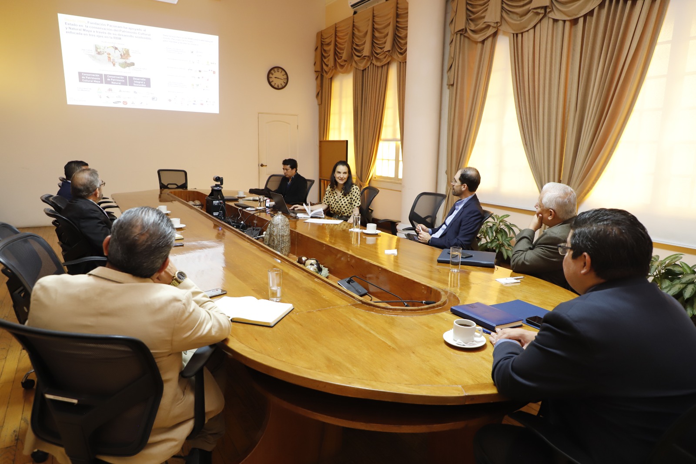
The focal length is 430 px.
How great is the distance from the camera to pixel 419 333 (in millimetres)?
1547

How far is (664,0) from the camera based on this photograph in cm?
339

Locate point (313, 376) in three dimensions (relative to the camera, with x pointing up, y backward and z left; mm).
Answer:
(-414, -1238, 98)

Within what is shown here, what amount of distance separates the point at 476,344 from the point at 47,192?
24.0 ft

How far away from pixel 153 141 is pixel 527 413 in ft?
24.2

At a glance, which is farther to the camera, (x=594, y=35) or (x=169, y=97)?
(x=169, y=97)

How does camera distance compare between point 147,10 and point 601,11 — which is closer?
point 601,11

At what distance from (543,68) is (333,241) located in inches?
119

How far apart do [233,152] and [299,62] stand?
2.22 meters

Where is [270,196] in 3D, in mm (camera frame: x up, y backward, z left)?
(381, -4691, 840)

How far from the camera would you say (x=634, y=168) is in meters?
3.76

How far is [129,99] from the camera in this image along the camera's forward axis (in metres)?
6.94

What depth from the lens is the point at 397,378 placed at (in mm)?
1242

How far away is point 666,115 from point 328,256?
301 centimetres

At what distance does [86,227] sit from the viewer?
2955mm

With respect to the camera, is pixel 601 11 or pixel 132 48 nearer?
pixel 601 11

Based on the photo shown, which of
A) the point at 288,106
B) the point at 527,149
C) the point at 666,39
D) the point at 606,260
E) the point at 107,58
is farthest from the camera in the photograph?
the point at 288,106

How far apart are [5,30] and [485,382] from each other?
310 inches

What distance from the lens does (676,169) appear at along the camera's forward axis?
348cm

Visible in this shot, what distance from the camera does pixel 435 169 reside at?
5.80m

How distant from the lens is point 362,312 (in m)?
1.73

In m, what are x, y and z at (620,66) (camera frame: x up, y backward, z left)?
(1.42, -3.69, -2.34)

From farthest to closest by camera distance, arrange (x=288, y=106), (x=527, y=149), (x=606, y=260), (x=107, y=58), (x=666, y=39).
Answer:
1. (x=288, y=106)
2. (x=107, y=58)
3. (x=527, y=149)
4. (x=666, y=39)
5. (x=606, y=260)
